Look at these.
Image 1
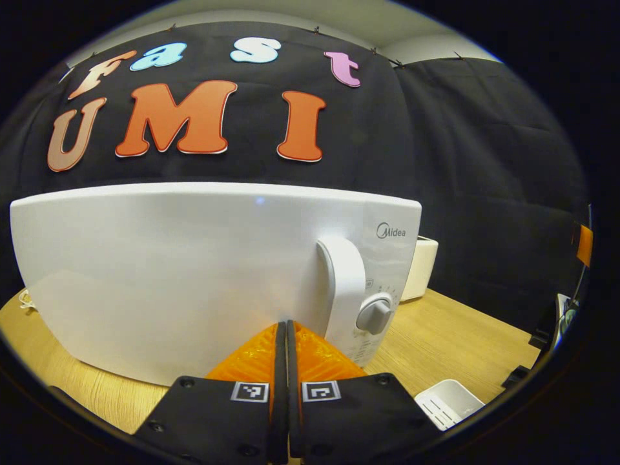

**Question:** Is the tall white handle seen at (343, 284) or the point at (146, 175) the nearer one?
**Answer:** The tall white handle seen at (343, 284), it seems.

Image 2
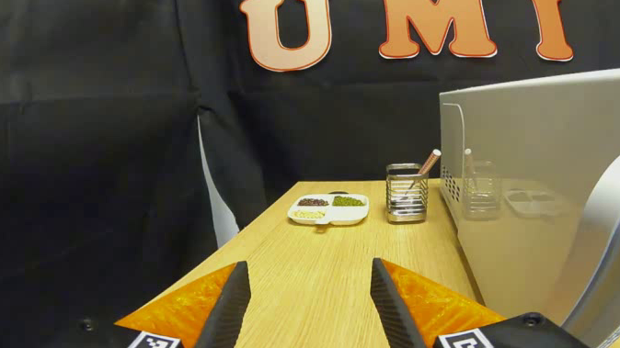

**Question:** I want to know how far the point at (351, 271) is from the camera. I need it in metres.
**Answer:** Somewhere near 0.392m.

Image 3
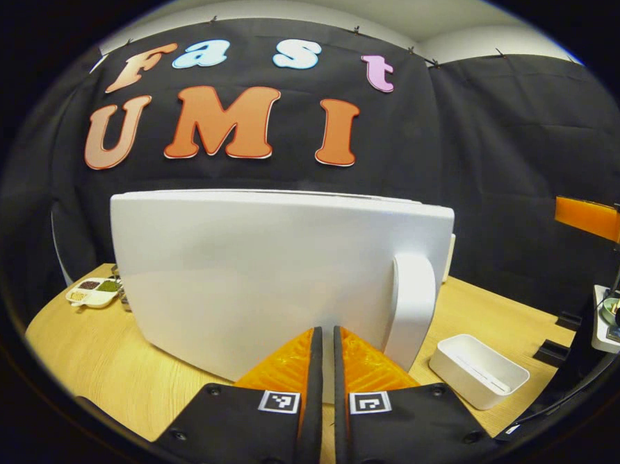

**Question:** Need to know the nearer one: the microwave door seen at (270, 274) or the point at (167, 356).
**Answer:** That's the microwave door seen at (270, 274).

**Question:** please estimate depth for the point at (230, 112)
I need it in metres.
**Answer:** The depth is 0.617m.

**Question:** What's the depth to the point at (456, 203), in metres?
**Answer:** Roughly 0.720m.

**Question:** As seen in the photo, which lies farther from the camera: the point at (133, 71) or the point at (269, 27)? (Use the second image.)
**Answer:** Looks like the point at (269, 27).

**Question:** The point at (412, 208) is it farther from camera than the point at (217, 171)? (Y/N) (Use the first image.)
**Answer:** N

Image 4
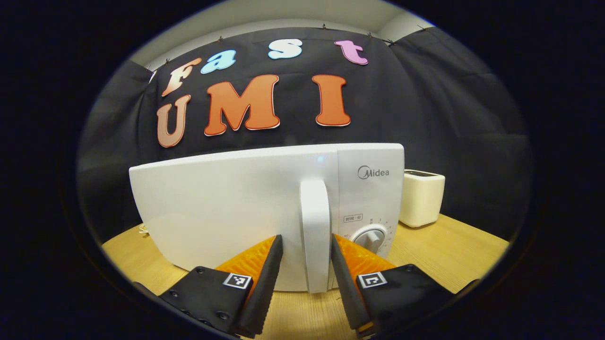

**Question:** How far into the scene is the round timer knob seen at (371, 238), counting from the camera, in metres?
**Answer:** That's 0.124m.

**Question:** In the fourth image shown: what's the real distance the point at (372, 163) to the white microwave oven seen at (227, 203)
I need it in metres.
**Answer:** They're about 0.141m apart.

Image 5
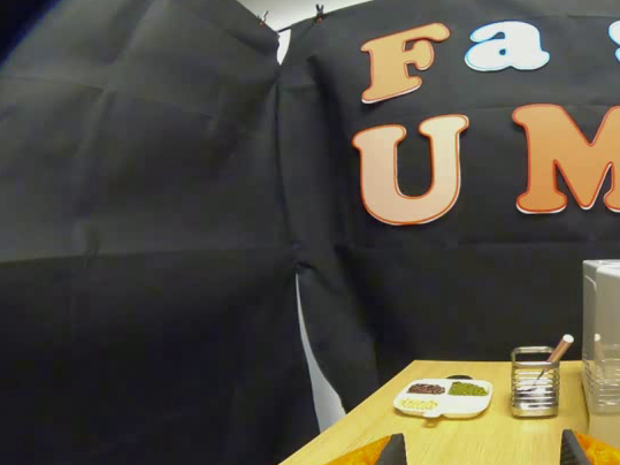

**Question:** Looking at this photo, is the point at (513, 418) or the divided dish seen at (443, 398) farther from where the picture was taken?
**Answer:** The divided dish seen at (443, 398) is the more distant one.

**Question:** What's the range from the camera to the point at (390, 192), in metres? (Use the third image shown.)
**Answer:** Around 0.751m.

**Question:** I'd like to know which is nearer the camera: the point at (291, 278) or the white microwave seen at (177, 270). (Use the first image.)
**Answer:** The white microwave seen at (177, 270) is closest.

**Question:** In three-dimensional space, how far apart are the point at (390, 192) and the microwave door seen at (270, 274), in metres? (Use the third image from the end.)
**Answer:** Estimated: 0.702m.

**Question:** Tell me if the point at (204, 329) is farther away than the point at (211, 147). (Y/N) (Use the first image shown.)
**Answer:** N

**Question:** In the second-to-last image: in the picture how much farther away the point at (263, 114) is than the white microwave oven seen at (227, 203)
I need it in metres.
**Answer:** 0.480m behind.

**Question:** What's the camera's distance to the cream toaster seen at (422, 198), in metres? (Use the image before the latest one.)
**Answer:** It's 0.279m away.

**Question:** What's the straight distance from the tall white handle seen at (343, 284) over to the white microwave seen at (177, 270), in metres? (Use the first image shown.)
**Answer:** approx 0.108m

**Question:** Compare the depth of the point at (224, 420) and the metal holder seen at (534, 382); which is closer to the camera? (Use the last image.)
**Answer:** Closer: the metal holder seen at (534, 382)

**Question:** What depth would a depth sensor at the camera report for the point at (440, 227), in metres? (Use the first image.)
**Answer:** The depth is 0.636m.

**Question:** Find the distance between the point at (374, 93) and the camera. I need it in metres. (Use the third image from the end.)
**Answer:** Its depth is about 0.715m.

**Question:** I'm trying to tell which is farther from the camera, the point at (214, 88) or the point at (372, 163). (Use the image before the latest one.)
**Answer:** The point at (214, 88) is further away.

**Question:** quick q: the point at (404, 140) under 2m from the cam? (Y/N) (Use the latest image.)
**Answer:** Y

